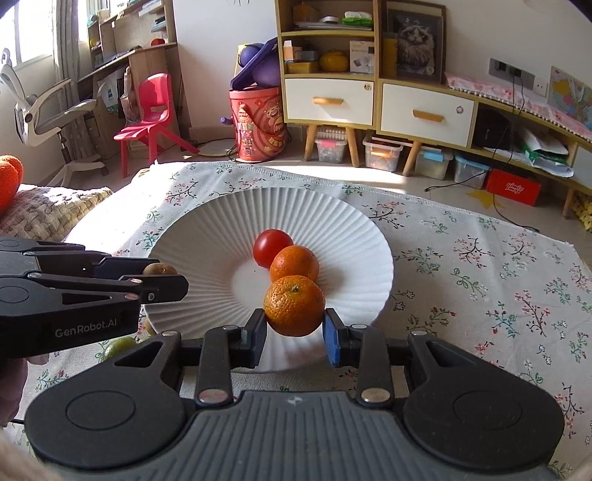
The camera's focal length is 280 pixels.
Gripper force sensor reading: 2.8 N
Question: Please report the distance between the lens and the red chair at pixel (152, 111). Tell me briefly.
Answer: Around 49.3 inches.

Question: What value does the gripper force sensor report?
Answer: The gripper force sensor reports 2.8 N.

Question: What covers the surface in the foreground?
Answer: The surface is covered by a light-coloured cloth with a small floral pattern.

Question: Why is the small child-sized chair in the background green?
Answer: The small chair in the background is not green; it is a pinkish red.

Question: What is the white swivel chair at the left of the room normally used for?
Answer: It is normally used for sitting, typically while working at a desk.

